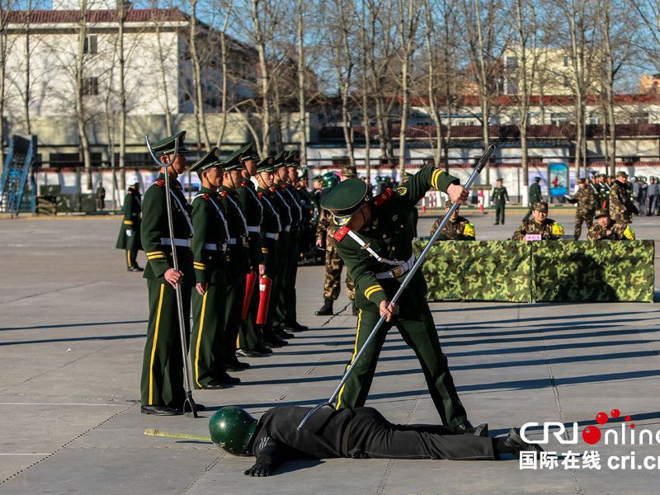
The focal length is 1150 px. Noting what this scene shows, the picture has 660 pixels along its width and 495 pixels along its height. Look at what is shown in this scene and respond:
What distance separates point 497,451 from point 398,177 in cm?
5669

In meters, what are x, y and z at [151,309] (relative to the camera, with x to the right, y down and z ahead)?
(-1.43, 0.50, 9.26)

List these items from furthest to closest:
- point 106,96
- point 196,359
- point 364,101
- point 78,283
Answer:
point 106,96
point 364,101
point 78,283
point 196,359

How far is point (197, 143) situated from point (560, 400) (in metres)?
59.0

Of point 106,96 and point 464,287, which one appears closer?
point 464,287

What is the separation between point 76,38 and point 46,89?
14.4 feet

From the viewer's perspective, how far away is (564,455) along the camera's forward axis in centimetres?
722

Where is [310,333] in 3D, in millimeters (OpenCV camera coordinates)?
(-236, 1049, 14043)

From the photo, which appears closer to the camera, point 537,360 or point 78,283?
point 537,360

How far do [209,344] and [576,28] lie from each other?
5475 centimetres

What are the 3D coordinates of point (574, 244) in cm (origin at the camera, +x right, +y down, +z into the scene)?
(357, -4, 1679)

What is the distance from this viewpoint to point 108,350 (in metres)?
12.5

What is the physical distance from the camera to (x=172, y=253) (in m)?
9.07

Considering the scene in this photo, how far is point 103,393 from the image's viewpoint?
986cm

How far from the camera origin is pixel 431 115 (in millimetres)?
74489

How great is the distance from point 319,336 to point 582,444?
644 cm

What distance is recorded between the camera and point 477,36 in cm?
6428

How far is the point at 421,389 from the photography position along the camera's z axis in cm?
989

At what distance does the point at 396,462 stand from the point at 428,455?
0.69ft

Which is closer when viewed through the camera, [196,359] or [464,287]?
[196,359]

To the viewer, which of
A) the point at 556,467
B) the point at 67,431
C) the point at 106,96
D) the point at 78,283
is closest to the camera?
the point at 556,467

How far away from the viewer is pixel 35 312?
52.7 feet

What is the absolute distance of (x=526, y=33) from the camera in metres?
62.0
